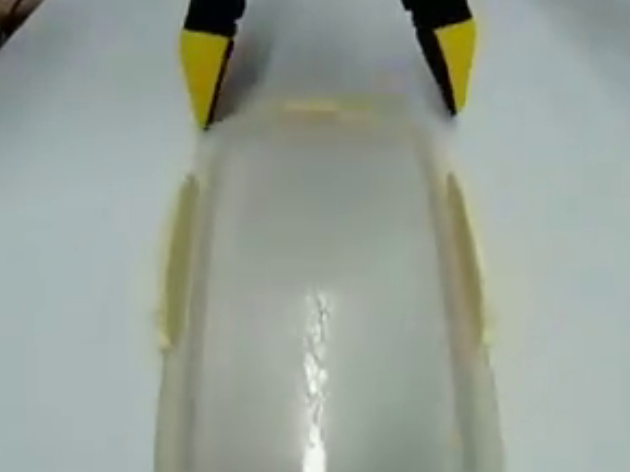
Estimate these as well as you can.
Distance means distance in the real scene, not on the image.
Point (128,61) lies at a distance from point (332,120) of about 15 centimeters.
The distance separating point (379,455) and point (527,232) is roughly 12 centimeters.
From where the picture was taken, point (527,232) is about 19 centimeters away.
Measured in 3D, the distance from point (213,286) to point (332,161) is 8 centimeters.
